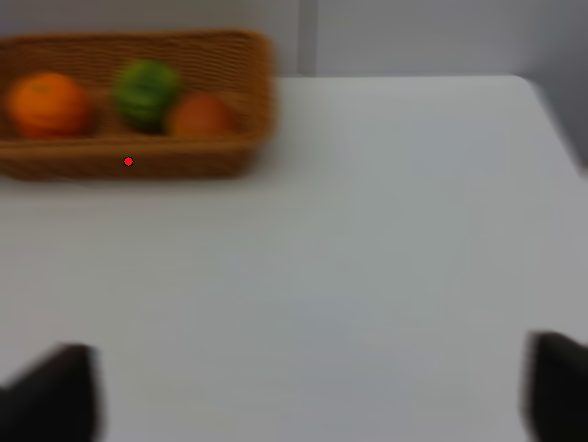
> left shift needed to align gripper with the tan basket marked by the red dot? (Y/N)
Y
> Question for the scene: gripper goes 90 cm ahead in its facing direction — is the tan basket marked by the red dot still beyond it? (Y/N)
N
